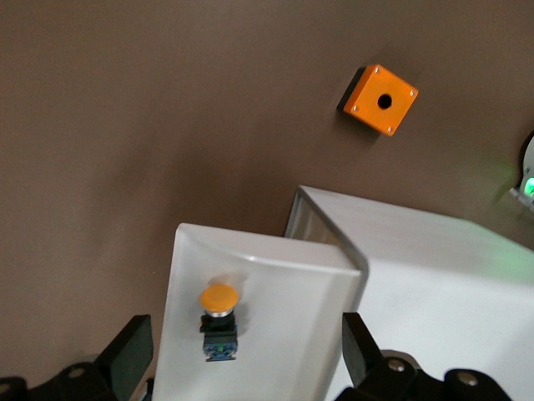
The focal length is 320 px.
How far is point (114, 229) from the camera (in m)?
0.53
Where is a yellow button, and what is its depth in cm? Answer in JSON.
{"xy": [219, 298], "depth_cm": 32.4}
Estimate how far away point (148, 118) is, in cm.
48.2
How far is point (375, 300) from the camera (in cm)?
29.8
